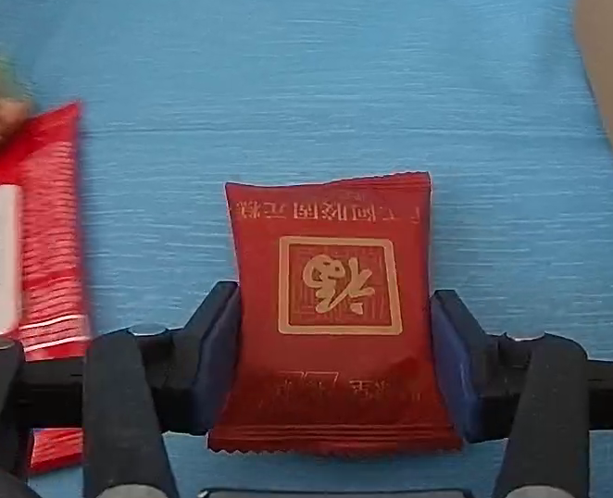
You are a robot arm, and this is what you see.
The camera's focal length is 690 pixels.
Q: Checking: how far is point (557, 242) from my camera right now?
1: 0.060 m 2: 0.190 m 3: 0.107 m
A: 2
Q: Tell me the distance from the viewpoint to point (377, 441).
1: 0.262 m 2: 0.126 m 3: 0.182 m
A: 2
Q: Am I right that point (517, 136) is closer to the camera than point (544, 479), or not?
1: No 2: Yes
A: 1
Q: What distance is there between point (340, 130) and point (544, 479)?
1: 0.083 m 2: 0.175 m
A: 2
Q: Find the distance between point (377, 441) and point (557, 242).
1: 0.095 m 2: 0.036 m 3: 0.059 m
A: 1
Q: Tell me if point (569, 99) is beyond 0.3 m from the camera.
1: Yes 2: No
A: 2
